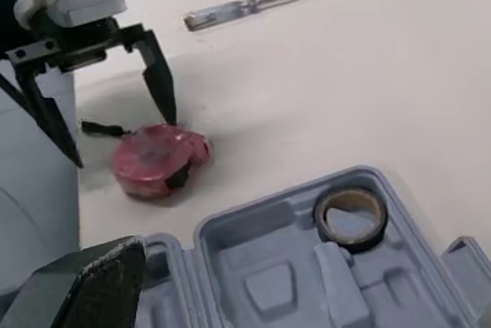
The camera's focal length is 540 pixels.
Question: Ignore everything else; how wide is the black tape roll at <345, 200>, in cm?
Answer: 4.2 centimetres.

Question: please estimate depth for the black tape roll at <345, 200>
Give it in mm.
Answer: 333 millimetres.

